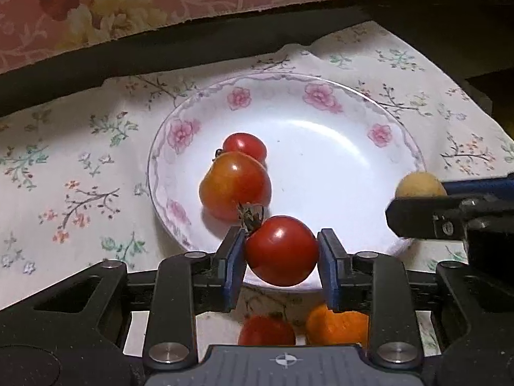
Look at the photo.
Query: Is a rightward sweep from the image centre the one that risks meeting the white floral plate near 339,154?
Result: yes
Query: If the white floral plate near 339,154 were pushed a little toward the right edge of the frame, would it get farther from the centre?
Result: yes
